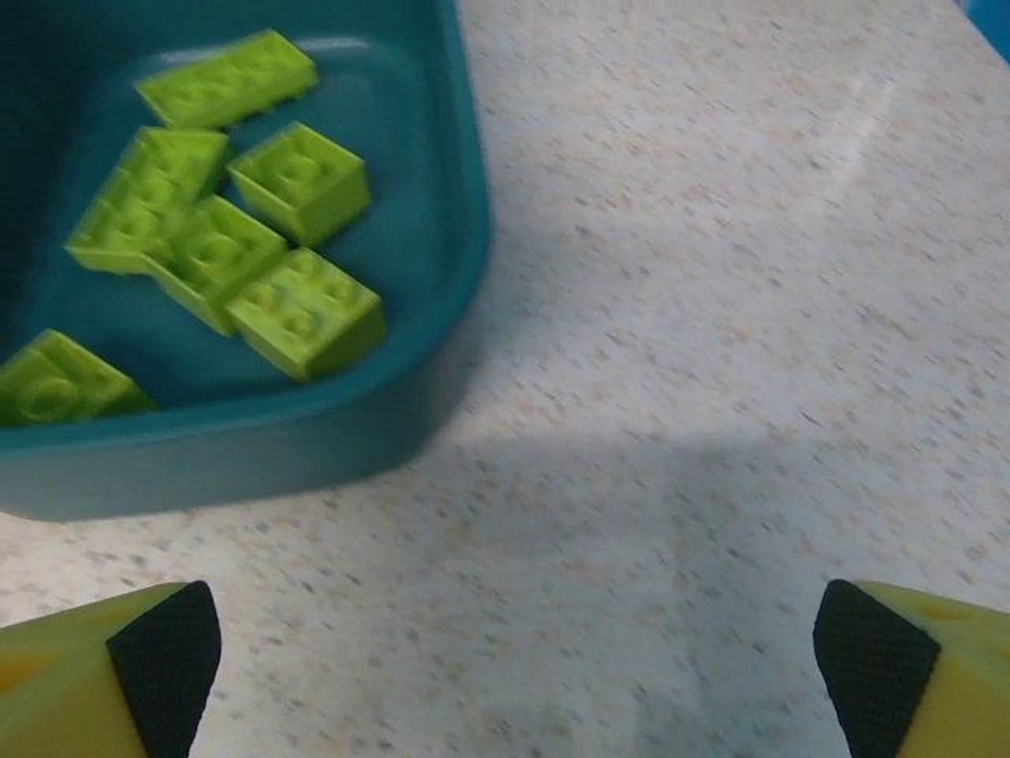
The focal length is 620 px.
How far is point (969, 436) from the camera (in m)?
0.184
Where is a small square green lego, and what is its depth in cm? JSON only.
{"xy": [300, 180], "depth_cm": 21.4}
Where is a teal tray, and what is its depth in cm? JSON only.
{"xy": [240, 433], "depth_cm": 11.4}
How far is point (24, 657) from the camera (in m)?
0.069
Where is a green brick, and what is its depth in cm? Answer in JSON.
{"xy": [166, 169], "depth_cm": 22.9}
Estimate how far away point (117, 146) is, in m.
0.249
